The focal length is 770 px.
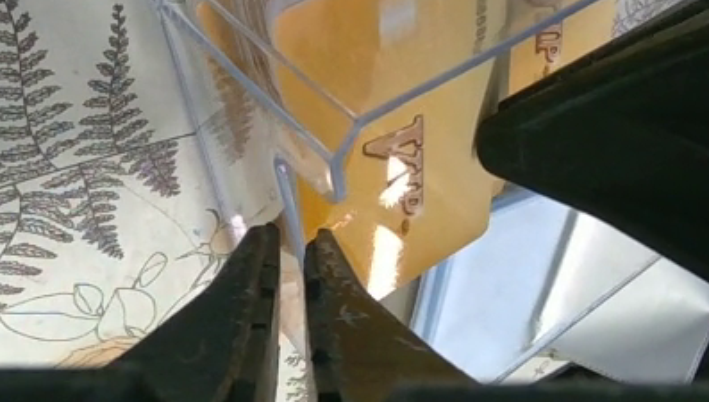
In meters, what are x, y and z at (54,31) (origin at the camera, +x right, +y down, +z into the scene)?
(-0.055, -0.031, 0.134)

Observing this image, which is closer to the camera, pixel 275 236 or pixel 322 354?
pixel 322 354

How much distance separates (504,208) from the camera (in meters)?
0.24

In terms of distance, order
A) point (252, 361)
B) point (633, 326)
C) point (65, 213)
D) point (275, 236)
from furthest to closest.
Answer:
point (633, 326)
point (65, 213)
point (275, 236)
point (252, 361)

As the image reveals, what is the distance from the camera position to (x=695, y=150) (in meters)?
0.15

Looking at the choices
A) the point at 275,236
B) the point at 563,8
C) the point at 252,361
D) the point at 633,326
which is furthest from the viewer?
the point at 633,326

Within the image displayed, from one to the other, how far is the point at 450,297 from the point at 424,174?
0.09 m

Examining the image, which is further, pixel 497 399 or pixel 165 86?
pixel 165 86

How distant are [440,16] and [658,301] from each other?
7.32 inches

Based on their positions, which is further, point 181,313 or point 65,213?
point 65,213

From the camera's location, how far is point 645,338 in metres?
0.31

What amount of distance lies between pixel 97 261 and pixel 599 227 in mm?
183

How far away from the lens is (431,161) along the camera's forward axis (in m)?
0.17

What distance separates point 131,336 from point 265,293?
0.10 metres

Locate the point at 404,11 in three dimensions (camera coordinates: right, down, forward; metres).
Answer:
(0.009, -0.036, 0.145)

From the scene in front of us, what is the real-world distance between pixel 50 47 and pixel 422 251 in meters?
0.10

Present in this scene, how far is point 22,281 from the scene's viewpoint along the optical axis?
161 mm

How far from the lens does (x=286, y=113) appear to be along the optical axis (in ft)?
0.46

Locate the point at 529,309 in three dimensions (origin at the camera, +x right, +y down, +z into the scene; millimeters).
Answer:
(65, 40, 299)

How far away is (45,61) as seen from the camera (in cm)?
13.6

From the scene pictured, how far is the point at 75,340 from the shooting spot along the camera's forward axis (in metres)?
0.18

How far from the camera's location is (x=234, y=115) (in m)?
0.17

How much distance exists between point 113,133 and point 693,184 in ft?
0.37
